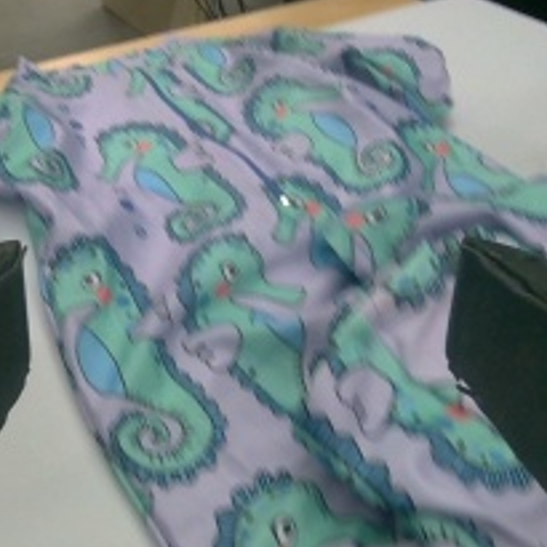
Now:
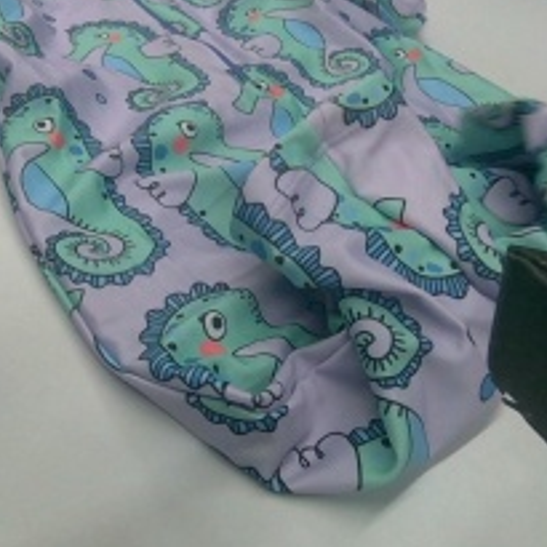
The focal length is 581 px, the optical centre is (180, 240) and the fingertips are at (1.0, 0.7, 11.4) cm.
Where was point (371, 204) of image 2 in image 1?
[427, 388]
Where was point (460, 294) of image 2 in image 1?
[527, 494]
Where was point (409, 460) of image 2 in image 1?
out of view
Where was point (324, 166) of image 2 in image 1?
[379, 355]
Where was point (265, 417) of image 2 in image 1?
out of view
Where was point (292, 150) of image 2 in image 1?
[349, 348]
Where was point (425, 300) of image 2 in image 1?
[499, 523]
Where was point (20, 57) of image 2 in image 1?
[58, 199]
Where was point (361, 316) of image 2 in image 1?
[434, 535]
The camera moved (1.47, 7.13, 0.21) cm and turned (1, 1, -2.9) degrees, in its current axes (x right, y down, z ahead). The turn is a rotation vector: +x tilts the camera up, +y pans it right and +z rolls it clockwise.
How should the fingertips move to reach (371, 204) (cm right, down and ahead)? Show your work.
Match in image 1: (427, 388)
Lens distortion: small
Without the rotation = (427, 388) rotated by (-1, -1, 2.9) degrees = (408, 410)
Disparity in y = 410 - 204 = 206 px
Pixels from centre = 410 - 240 = 170 px
Depth = (focal length · move down - pixels from centre · move ahead) / disparity = (581 · 7.13 - 170 · 0.21) / 206 = (4142.53 - 35.7) / 206 = 4106.83 / 206 = 19.9 cm
Right of the camera = (x - centre x) · depth / focal length = (371 - 180) · 19.9 / 581 = 6.5 cm
Down from the camera = (y - centre y) · depth / focal length = (204 - 240) · 19.9 / 581 = -1.2 cm
Offset = (right, down, depth) - fingertips = (6.5, -1.2, 19.9) - (1.0, 0.7, 11.4) = (5.5, -1.9, 8.5) cm
Is that point where the fingertips would close? no
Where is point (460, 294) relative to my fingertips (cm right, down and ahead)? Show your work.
Match in image 1: (527, 494)
Lens distortion: small
Without the rotation = (527, 494) rotated by (-1, -1, 2.9) degrees = (503, 521)
Disparity in y = 521 - 294 = 227 px
Pixels from centre = 521 - 240 = 281 px
Depth = (focal length · move down - pixels from centre · move ahead) / disparity = (581 · 7.13 - 281 · 0.21) / 227 = (4142.53 - 59.01) / 227 = 4083.52 / 227 = 18.0 cm
Right of the camera = (x - centre x) · depth / focal length = (460 - 180) · 18.0 / 581 = 8.7 cm
Down from the camera = (y - centre y) · depth / focal length = (294 - 240) · 18.0 / 581 = 1.7 cm
Offset = (right, down, depth) - fingertips = (8.7, 1.7, 18.0) - (1.0, 0.7, 11.4) = (7.7, 1.0, 6.6) cm
Is that point where the fingertips would close? no
